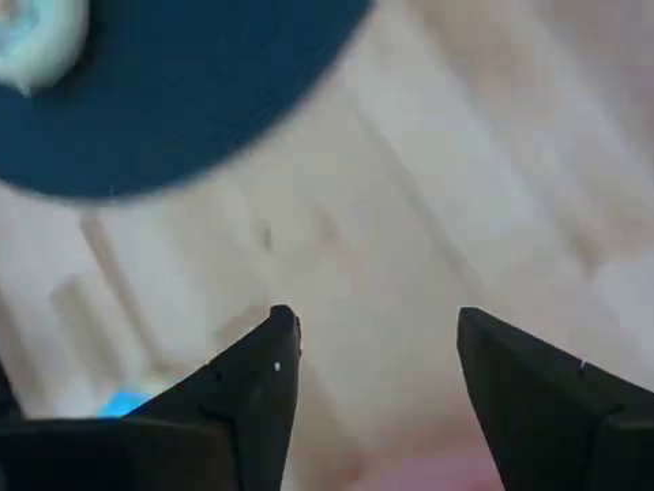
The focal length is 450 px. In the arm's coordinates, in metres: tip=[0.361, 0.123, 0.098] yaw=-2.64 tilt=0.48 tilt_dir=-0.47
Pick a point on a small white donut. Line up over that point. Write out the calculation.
Small white donut: pixel (19, 36)
Spot straight below the gripper: (422, 296)
Error right in the picture ~ -0.219 m
Error up in the picture ~ 0.144 m
Picture right, in the arm's axes = (cos(yaw), sin(yaw)) = (cos(-2.64), sin(-2.64)) = (-0.877, -0.481)
Picture up, in the arm's axes = (-sin(yaw), cos(yaw)) = (0.481, -0.877)
Move = error right * picture right + error up * picture up = -0.219 * (-0.877, -0.481) + 0.144 * (0.481, -0.877) = (0.261, -0.021) m
Target = tip + move = (0.361, 0.123) + (0.261, -0.021) = (0.622, 0.102) m
Distance to move = sqrt(0.261**2 + (-0.021)**2) = 0.262 m
Lined up already (within 0.02 m)? 0.262 >= 0.02, so no
